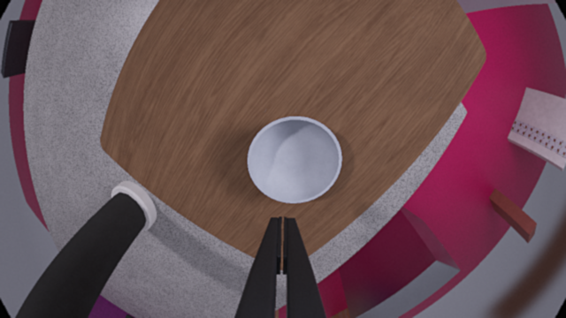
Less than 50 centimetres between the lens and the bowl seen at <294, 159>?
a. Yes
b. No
a
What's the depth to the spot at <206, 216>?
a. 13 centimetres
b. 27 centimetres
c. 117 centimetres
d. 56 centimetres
b
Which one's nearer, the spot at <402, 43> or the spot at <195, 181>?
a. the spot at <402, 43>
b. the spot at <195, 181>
a
